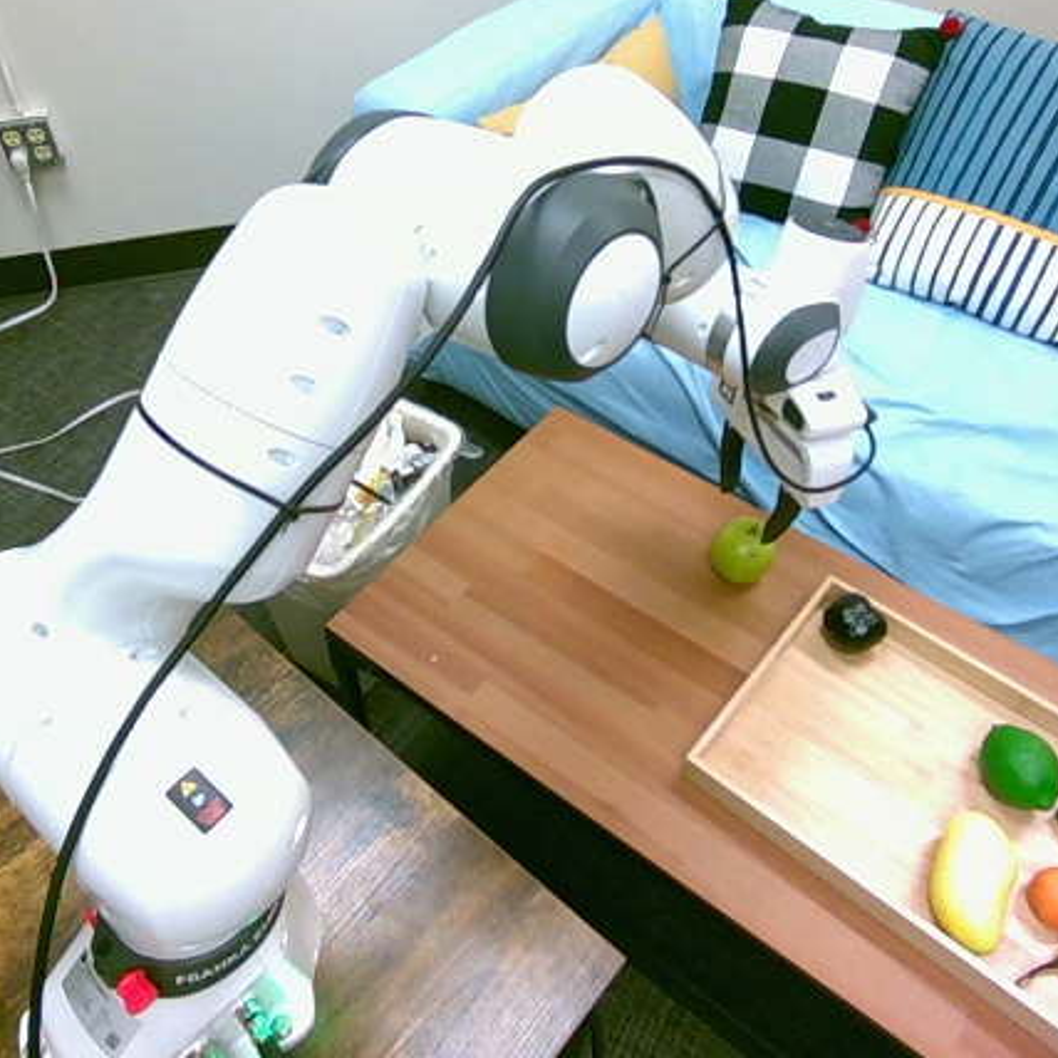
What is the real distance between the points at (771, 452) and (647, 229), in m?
0.55
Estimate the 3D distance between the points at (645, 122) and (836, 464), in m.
0.48
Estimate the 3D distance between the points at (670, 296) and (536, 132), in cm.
15.5
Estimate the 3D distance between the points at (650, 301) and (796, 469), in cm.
50.4
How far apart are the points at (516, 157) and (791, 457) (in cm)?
55.2
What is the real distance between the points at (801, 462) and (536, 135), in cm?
50.2
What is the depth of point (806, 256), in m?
0.83
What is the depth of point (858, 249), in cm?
84.0
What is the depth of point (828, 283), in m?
0.83
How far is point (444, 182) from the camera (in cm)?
50.1
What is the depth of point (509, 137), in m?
0.52
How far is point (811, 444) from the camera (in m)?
0.90
